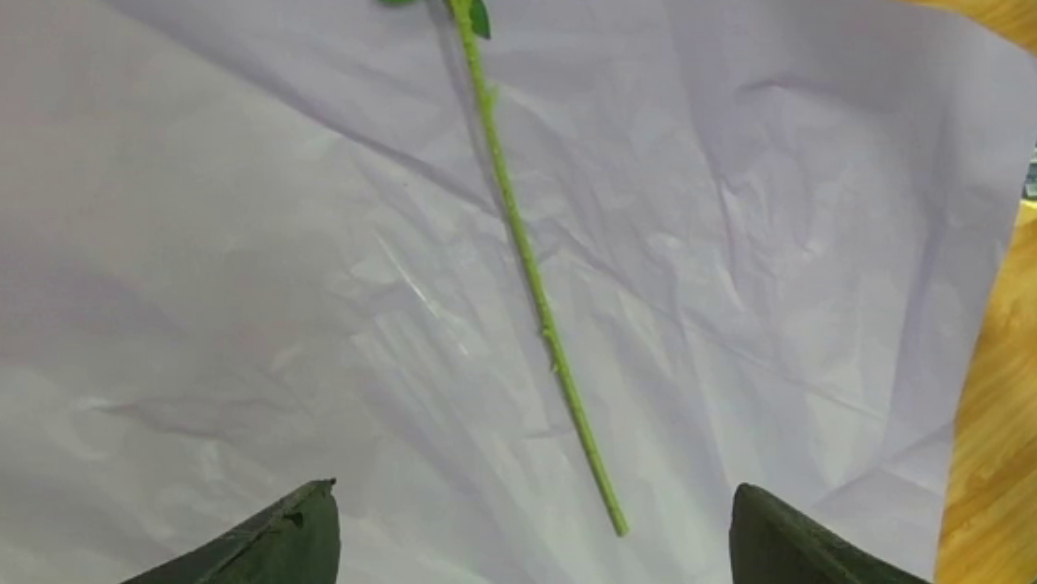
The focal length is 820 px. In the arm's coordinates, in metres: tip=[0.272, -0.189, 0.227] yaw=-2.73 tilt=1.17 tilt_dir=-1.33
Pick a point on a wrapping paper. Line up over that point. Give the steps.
Wrapping paper: pixel (128, 288)
Spot straight below the gripper: (342, 559)
Gap right in the picture ≈ -0.095 m
Gap up in the picture ≈ 0.106 m
Picture right, in the arm's axes = (cos(yaw), sin(yaw)) = (cos(-2.73), sin(-2.73)) = (-0.916, -0.400)
Picture up, in the arm's axes = (-sin(yaw), cos(yaw)) = (0.400, -0.916)
Move = gap right * picture right + gap up * picture up = -0.095 * (-0.916, -0.400) + 0.106 * (0.400, -0.916) = (0.129, -0.059) m
New position = tip + move = (0.272, -0.189) + (0.129, -0.059) = (0.401, -0.248) m
Length of the move = sqrt(0.129^2 + (-0.059)^2) = 0.142 m
Lined up to begin with (within 0.02 m)? 0.142 >= 0.02, so no
